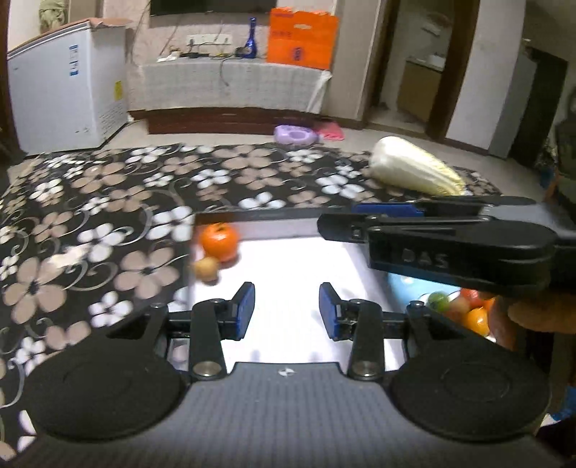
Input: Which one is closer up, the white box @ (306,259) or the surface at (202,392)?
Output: The surface at (202,392).
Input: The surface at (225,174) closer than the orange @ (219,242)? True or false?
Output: False.
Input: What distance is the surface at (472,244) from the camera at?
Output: Approx. 9 centimeters.
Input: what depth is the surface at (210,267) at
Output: Approx. 25 centimeters.
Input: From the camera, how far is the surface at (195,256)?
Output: Approx. 25 centimeters.
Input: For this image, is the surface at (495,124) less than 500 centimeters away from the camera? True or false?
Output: True.
